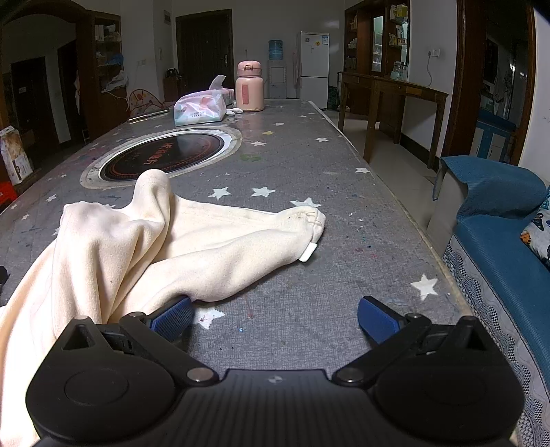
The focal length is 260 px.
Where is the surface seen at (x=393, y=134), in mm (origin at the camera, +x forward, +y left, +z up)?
(2719, -1451, 1271)

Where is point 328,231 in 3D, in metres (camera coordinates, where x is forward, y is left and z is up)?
(0.218, -0.046, 0.005)

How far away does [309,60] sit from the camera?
3.479m

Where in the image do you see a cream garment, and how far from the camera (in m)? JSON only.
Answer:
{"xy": [138, 241], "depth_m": 0.150}

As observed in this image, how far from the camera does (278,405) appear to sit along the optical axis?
46mm

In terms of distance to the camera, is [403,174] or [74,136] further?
[74,136]

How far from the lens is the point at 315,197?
26.5 centimetres

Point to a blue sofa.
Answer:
(498,241)

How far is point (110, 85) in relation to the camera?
2.740 meters

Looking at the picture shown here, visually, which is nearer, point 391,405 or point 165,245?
point 391,405

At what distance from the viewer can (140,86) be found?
312.5cm

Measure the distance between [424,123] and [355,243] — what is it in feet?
8.640

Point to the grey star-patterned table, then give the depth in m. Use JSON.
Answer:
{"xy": [292, 282], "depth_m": 0.174}

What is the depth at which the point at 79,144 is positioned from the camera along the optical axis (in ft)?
10.662

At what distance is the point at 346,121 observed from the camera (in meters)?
3.411

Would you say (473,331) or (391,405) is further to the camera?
(473,331)

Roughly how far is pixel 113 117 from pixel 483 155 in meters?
4.896

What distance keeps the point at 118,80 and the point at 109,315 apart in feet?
14.344

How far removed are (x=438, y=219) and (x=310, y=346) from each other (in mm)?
1106

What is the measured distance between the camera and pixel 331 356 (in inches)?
5.08
